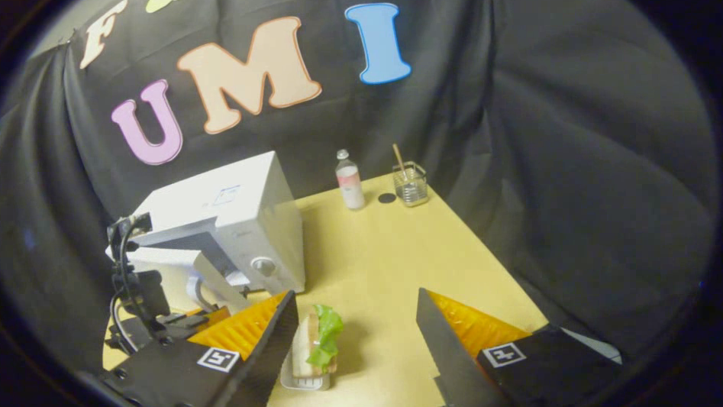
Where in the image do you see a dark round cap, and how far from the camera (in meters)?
[388,198], 0.743 meters

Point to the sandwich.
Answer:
(316, 339)

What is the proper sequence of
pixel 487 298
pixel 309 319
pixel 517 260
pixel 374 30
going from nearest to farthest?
pixel 309 319 < pixel 487 298 < pixel 374 30 < pixel 517 260

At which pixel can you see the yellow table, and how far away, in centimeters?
[393,258], 53.6 centimeters

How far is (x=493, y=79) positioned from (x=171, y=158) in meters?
1.146

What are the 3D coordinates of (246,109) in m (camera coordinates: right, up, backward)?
(-0.329, 0.304, -0.601)

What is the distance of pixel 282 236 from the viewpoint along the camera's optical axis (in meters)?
0.454

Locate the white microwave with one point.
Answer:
[234, 209]

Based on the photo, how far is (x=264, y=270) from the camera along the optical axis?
0.403 meters

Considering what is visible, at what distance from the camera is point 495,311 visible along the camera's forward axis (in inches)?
14.00

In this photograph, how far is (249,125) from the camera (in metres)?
0.634

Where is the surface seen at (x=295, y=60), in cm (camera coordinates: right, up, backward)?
(-17.7, 44.2, -54.8)

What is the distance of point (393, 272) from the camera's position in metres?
0.501

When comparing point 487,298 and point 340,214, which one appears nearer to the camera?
point 487,298

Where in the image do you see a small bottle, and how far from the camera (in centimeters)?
(350, 180), 66.8 centimeters

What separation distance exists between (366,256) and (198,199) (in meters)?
0.398

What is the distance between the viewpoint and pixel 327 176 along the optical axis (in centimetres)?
80.7

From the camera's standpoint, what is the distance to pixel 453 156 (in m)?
0.862

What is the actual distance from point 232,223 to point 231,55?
0.534m

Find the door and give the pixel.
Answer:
(171,257)

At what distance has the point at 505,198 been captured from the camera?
88.6cm

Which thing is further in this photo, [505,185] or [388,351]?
[505,185]

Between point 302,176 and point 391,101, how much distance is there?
39.1 centimetres
